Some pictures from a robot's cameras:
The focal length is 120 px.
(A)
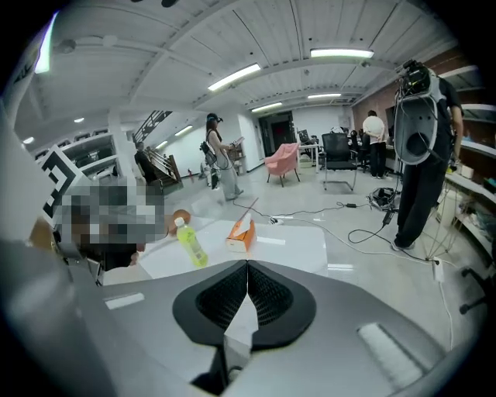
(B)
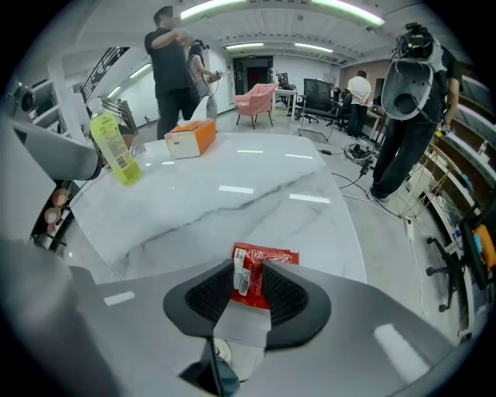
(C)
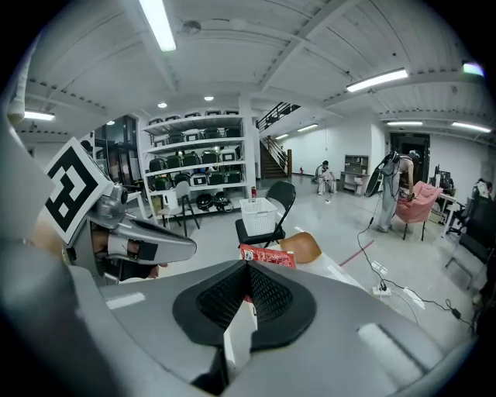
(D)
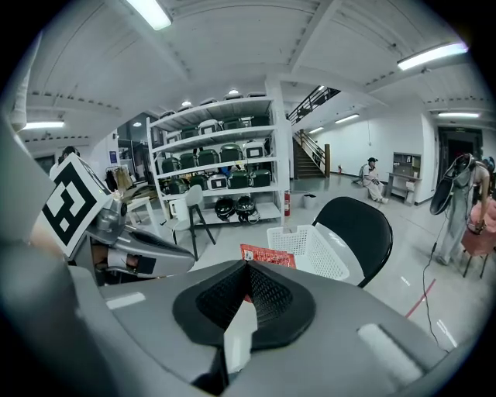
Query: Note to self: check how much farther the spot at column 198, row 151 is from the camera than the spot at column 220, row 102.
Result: 0.83 m.
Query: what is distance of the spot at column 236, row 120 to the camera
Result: 1.44 m.
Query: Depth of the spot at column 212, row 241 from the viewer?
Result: 1.45 m.
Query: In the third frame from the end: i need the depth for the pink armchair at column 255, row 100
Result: 1.60 m.
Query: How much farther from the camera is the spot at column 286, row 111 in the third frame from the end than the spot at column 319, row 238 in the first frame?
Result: 2.57 m.
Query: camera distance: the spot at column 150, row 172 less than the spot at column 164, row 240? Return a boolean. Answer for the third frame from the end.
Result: False
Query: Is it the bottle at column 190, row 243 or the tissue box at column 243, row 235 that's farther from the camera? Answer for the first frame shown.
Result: The tissue box.
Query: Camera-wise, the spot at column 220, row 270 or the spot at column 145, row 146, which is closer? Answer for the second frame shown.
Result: The spot at column 220, row 270.
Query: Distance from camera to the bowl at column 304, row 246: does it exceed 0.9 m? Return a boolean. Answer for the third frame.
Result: False
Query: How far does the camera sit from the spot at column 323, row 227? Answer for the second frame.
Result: 0.13 m.
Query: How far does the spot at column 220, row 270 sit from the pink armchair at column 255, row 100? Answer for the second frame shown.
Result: 2.33 m.
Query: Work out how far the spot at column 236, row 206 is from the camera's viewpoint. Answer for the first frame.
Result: 1.93 m.
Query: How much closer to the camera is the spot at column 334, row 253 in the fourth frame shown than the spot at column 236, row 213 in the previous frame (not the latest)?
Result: 1.98 m.
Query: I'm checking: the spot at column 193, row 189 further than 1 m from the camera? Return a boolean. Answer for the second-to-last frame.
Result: True
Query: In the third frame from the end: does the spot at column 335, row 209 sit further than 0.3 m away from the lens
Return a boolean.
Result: False
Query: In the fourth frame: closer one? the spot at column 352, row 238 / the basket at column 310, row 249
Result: The spot at column 352, row 238.
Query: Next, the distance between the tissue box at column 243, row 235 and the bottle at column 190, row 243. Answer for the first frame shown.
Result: 0.20 m.
